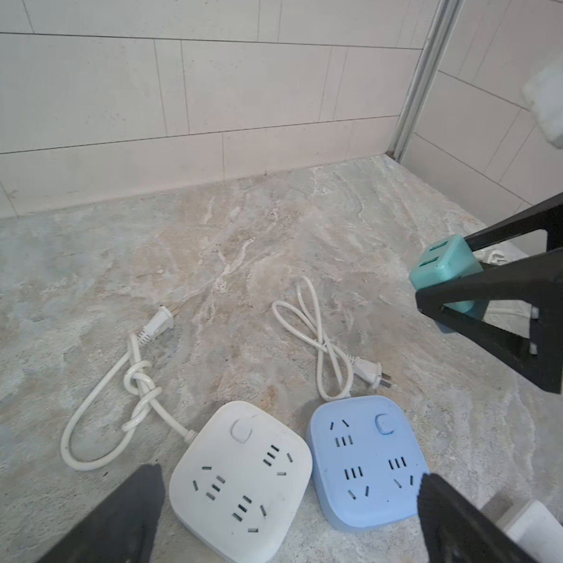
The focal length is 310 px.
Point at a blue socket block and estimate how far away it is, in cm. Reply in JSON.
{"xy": [369, 467], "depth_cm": 26.9}
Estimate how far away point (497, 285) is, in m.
0.15
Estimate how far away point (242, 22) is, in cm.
47.2
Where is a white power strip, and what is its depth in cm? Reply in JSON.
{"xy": [241, 474], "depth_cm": 25.2}
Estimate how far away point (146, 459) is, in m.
0.28
